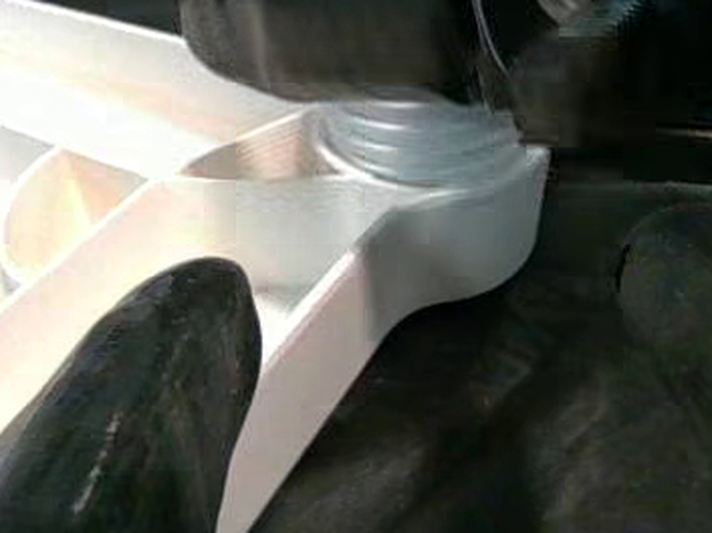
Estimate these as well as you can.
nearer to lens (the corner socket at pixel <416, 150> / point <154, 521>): Point <154, 521>.
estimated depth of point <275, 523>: 5.4 in.
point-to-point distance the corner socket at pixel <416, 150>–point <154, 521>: 3.7 in.
